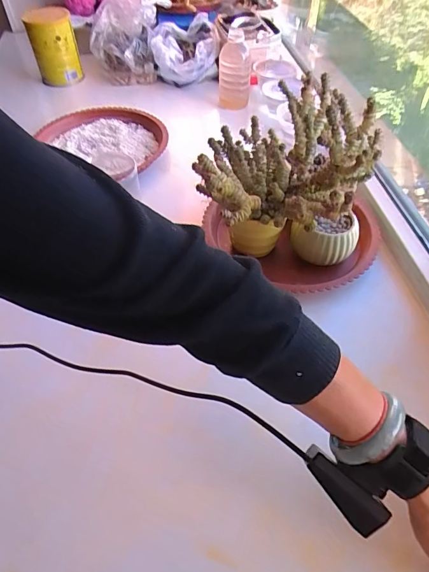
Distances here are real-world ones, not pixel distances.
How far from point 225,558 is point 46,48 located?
100.7 centimetres

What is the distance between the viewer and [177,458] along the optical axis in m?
0.386

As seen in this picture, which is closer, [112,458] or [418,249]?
[112,458]

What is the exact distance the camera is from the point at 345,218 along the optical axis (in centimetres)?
52.1

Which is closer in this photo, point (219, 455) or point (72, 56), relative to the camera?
point (219, 455)

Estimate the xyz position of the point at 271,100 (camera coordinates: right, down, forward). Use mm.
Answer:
(113, -365, 782)

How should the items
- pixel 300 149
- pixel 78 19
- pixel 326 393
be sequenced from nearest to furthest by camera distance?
pixel 326 393 < pixel 300 149 < pixel 78 19

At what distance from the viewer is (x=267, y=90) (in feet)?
2.795

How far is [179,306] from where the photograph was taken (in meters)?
0.256

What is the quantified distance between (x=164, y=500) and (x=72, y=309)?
0.717ft

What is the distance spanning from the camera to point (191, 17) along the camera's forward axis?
943mm

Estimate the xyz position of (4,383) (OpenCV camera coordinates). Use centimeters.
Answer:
(-22.7, 10.6, 42.8)

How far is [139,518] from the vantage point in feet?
1.199

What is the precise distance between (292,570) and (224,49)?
2.780ft

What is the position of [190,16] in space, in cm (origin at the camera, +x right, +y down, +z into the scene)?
(-5.7, -64.4, 94.5)

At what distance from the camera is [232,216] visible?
424mm

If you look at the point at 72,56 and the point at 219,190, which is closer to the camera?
the point at 219,190

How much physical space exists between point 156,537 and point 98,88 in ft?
3.184

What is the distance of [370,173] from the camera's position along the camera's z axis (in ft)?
1.460

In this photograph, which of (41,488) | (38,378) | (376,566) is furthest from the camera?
(38,378)

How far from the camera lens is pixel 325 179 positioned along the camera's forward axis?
0.470 metres

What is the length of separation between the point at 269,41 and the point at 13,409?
87.0cm

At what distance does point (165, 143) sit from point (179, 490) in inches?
23.56
